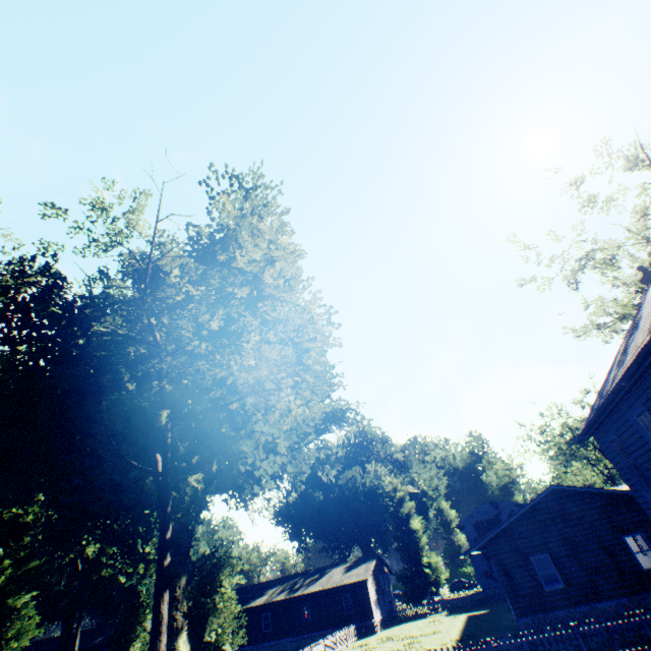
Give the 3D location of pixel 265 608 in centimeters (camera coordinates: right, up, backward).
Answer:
(-688, -3275, -3762)

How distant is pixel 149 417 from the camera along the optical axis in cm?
1638

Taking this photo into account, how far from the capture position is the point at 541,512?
2016cm

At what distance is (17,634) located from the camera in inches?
1367

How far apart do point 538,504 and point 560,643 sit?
26.0 ft

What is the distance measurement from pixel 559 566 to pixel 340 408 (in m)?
26.8

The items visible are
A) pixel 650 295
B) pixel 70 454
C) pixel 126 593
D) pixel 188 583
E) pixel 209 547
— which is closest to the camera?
pixel 650 295

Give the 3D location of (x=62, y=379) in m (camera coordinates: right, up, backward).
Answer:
(-10.75, -2.22, -13.30)

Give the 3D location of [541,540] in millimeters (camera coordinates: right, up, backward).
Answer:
(12928, -12868, -19469)

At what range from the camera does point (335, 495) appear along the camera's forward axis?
5116 centimetres

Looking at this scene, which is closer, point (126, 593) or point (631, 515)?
point (631, 515)

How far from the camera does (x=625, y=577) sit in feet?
57.3

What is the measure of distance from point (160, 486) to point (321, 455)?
3135cm

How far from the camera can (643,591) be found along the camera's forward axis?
17.0 m

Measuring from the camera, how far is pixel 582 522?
1920 cm

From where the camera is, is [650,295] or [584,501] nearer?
[650,295]

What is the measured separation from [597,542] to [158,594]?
2270 centimetres

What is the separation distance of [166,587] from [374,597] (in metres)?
33.4

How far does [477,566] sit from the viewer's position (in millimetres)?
37688

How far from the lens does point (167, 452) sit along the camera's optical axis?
13336mm

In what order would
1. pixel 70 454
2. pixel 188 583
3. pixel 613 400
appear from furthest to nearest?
pixel 188 583
pixel 70 454
pixel 613 400

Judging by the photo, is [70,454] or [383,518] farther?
[383,518]

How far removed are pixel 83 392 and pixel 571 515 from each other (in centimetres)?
2823
